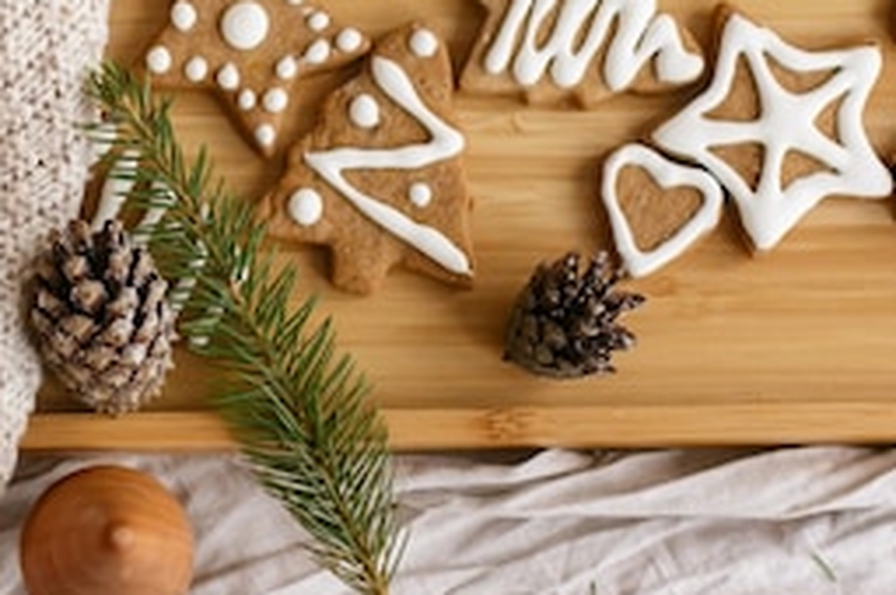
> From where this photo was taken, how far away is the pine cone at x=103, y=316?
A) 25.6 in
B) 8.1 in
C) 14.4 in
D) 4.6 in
A) 25.6 in
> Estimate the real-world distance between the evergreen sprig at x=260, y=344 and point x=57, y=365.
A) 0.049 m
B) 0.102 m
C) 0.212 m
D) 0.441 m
A) 0.049 m
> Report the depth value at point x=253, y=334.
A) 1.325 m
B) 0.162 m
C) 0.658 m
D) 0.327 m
C) 0.658 m
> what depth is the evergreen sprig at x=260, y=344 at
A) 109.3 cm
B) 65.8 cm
B) 65.8 cm
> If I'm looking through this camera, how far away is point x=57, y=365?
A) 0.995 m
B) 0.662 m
B) 0.662 m
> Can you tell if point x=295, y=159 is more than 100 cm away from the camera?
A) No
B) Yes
A) No
